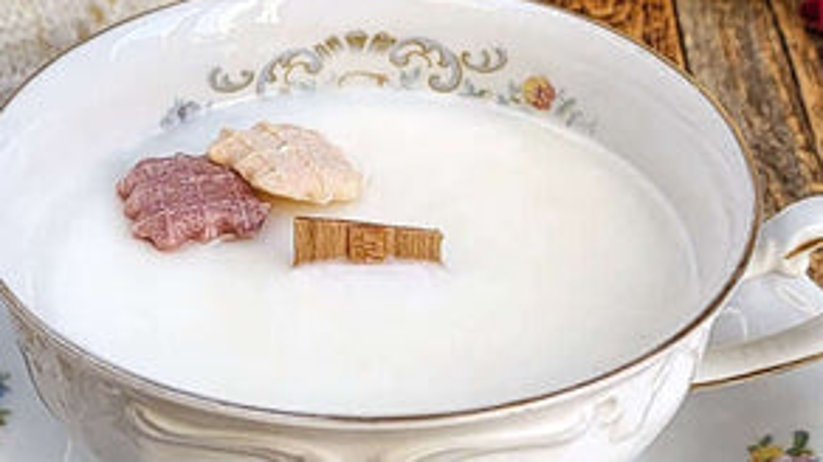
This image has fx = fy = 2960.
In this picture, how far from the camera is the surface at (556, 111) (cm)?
approx. 43.2 centimeters
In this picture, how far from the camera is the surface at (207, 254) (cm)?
approx. 40.0 centimeters
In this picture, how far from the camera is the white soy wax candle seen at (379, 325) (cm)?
approx. 38.4 centimeters
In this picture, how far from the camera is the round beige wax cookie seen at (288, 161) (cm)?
approx. 40.6 centimeters
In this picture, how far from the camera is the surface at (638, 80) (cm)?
approx. 42.0 centimeters
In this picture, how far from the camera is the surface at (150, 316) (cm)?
approx. 38.9 centimeters
